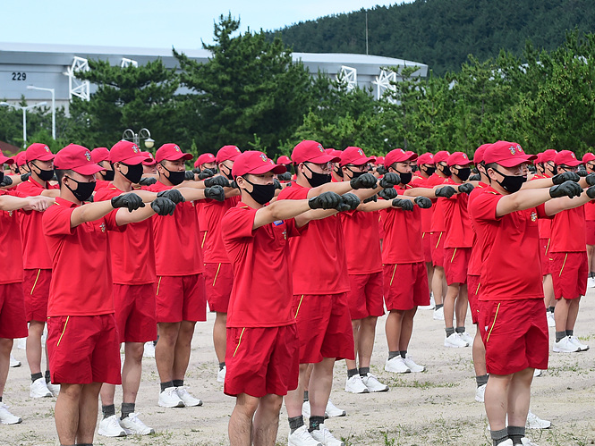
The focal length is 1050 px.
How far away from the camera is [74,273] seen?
6861 millimetres

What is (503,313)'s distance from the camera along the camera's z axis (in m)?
7.40

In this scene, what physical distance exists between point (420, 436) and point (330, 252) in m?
1.64

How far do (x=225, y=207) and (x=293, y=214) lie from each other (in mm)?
4881

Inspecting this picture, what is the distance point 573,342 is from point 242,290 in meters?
6.81

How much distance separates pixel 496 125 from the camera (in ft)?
98.4

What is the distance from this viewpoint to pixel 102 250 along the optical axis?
7.02 m

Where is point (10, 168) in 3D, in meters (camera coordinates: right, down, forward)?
(-3.47, -0.66, 12.43)

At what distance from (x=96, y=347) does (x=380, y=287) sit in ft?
12.3

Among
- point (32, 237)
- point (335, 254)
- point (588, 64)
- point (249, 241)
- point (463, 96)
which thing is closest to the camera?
point (249, 241)

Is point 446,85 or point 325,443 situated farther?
point 446,85

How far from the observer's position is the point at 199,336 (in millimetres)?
13888

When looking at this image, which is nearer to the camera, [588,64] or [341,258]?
[341,258]

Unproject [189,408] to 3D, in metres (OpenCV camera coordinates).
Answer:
(-0.97, 1.66, 9.37)

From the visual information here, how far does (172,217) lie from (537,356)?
3.57 meters

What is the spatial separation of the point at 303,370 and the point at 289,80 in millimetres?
37867

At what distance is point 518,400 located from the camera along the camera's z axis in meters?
7.45

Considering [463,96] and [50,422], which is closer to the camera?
[50,422]

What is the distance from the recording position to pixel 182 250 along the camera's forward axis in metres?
9.35

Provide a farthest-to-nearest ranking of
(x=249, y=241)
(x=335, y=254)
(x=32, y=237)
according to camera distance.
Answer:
(x=32, y=237)
(x=335, y=254)
(x=249, y=241)

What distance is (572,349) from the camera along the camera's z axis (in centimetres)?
1214

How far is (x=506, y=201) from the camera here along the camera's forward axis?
716cm

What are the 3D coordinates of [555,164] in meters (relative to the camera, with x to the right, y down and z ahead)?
(2.95, -0.67, 12.34)
